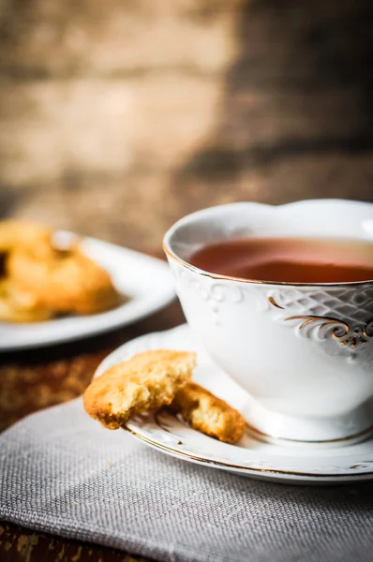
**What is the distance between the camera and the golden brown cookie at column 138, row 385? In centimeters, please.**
Looks like 36.1 centimeters.

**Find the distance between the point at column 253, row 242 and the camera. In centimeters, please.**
I'd estimate 42.2 centimeters.

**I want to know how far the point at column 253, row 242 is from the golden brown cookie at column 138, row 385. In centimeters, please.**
It's about 9.3 centimeters.

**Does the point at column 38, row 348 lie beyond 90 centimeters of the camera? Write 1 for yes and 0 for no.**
0

